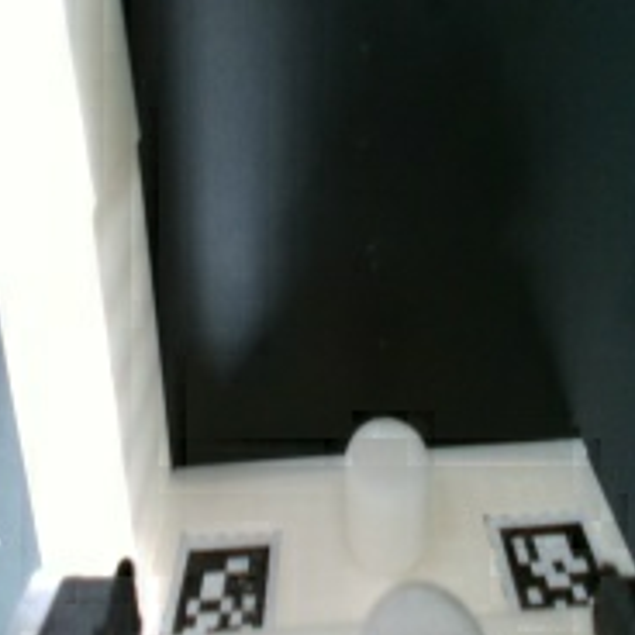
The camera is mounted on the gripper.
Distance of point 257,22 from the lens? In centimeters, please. Approximately 12.5cm
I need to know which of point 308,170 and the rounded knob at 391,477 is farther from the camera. Point 308,170
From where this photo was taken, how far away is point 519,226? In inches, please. Approximately 5.3in
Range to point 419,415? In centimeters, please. Approximately 14.8cm
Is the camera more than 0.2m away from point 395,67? No
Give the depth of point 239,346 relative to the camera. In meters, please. Approximately 0.144m
